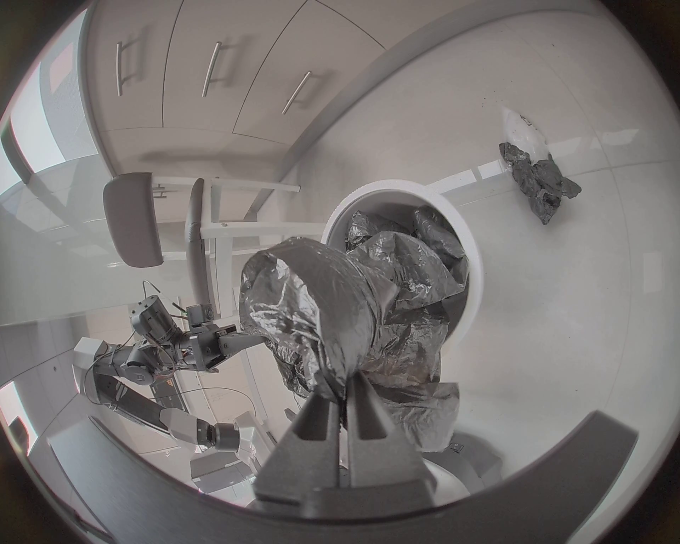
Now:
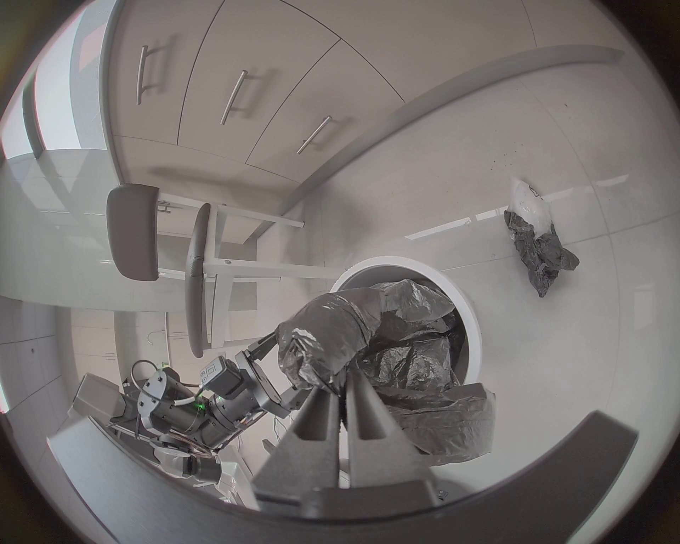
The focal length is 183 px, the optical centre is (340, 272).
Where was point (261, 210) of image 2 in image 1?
[255, 178]
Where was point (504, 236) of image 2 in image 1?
[502, 172]
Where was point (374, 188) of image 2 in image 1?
[365, 140]
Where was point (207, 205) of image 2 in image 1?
[200, 180]
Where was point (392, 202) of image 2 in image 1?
[384, 150]
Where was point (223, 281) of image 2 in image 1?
[222, 244]
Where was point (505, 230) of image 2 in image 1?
[502, 165]
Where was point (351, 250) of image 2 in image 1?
hidden
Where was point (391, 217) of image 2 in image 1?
[385, 166]
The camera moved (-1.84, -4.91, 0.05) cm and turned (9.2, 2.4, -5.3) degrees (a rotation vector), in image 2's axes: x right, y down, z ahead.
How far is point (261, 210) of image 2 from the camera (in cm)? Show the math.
Match in image 1: (255, 178)
Lens distortion: too large to triangulate
Estimated depth ≈ 81.8 cm
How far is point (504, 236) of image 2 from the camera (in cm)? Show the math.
Match in image 1: (502, 172)
Lens distortion: too large to triangulate
Estimated depth ≈ 29.2 cm
